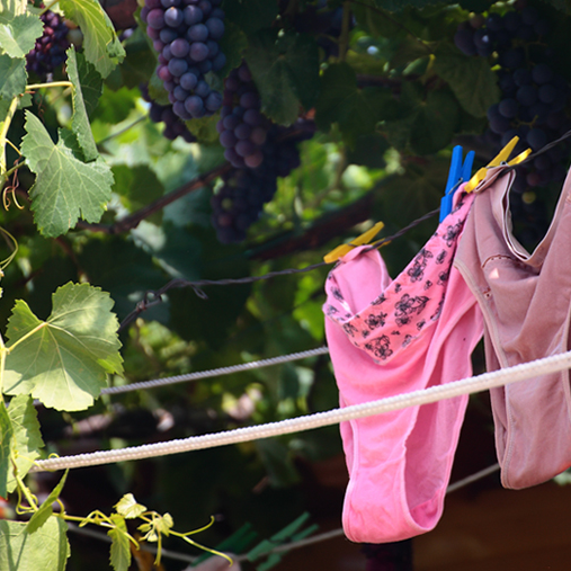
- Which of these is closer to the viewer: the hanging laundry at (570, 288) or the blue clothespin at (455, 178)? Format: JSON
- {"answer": "hanging laundry"}
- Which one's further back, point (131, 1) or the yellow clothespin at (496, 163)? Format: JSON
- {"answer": "point (131, 1)"}
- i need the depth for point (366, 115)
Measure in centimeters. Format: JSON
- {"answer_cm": 142.9}
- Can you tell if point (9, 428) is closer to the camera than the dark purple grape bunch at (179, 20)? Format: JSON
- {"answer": true}
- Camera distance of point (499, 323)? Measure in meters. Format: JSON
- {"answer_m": 1.006}
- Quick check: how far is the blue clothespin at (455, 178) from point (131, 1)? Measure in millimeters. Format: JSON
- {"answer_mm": 411}
